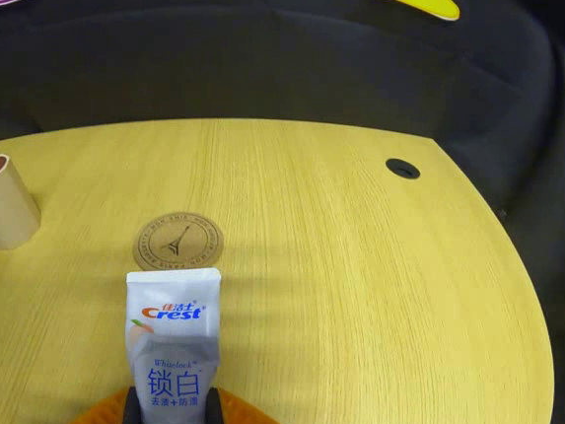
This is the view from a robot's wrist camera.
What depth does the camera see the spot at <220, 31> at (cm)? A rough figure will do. 38 centimeters.
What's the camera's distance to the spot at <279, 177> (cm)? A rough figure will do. 41 centimeters.
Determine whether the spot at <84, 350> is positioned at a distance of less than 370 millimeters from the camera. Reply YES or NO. YES.
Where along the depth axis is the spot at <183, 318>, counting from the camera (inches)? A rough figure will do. 5 inches.
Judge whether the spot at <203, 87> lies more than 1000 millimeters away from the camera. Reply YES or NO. NO.
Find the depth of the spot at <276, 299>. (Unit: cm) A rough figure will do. 27 centimeters.
